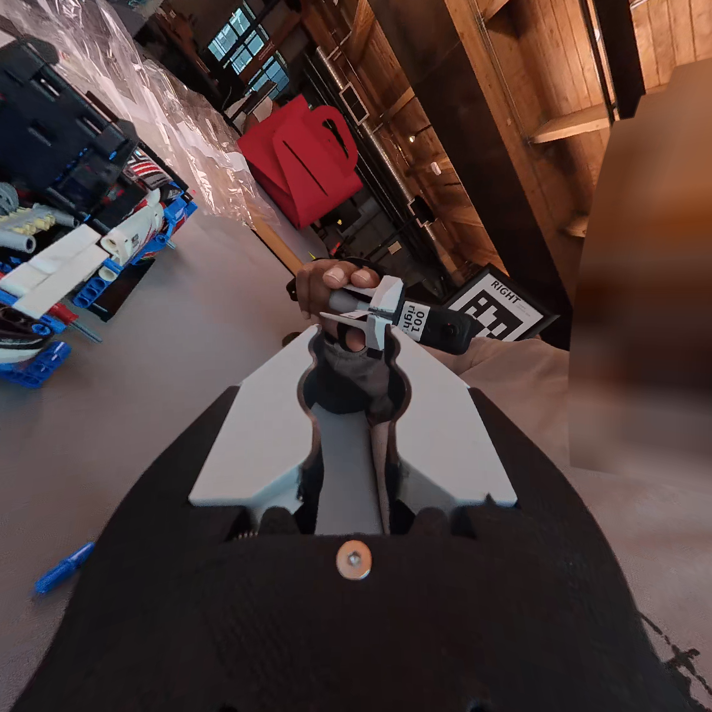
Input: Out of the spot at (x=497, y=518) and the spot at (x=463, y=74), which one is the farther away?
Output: the spot at (x=463, y=74)
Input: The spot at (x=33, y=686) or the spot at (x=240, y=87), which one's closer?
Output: the spot at (x=33, y=686)
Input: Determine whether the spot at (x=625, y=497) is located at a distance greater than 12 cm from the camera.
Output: yes
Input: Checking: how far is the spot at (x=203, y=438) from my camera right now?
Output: 7.7 cm
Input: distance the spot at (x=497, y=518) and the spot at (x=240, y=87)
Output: 364.4 cm
